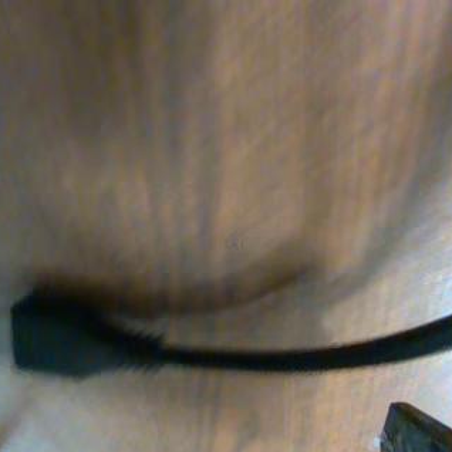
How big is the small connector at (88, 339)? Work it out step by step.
True size ~ 4.4 cm
Edges: (12, 329), (159, 350)
Size in the image = sqrt((159 - 12)**2 + (350 - 329)**2) = 148 px
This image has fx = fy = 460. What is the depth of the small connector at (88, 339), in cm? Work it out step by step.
Distance = focal length * true size / size in the image = 460 * 4.4 / 148 = 13.7 cm
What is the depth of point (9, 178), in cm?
10.7
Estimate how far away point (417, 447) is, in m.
0.08
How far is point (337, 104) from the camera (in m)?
0.08
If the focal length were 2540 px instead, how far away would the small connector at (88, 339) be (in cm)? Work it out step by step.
Distance = focal length * true size / size in the image = 2540 * 4.4 / 148 = 75.5 cm
